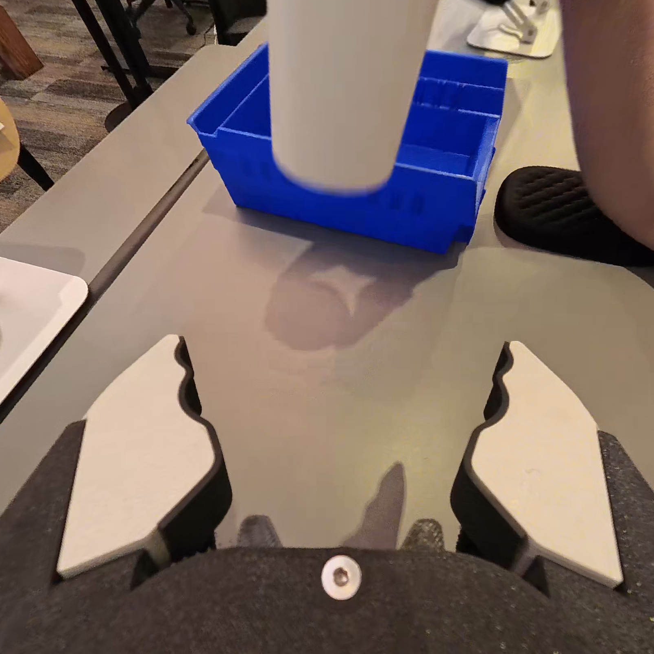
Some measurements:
Distance of the blue divided bin at column 441, row 177 relative to the bottle at column 343, row 84? Round it. Reply in plain English. -> ~16 cm
What's the z-distance of the blue divided bin at column 441, row 177 from the camera? Round it. Reply in plain English. -> I'd estimate 28 cm.
distance camera the bottle at column 343, row 84
Round it. Reply in plain English. -> 15 cm, roughly.
Which one is closer up, pixel column 467, row 502 or the table at column 335, row 401? Reply in plain English. -> That's pixel column 467, row 502.
